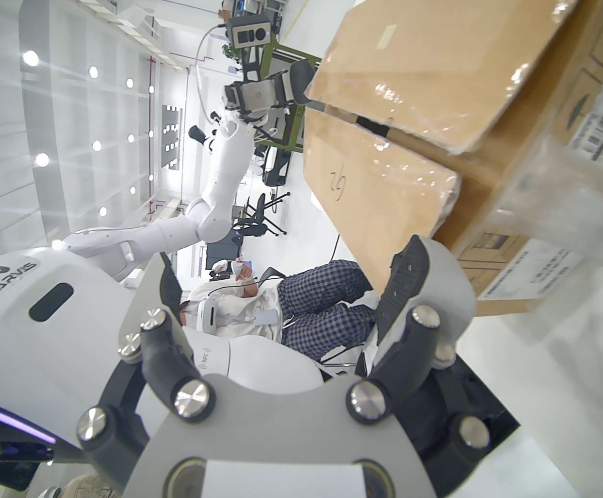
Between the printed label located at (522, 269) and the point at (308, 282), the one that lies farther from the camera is the point at (308, 282).
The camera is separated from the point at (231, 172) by 535 mm.
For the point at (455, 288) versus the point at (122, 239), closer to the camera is the point at (455, 288).
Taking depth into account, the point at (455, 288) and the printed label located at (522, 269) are 144 mm apart.
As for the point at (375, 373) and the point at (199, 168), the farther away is the point at (199, 168).
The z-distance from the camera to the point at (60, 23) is 3179 mm.
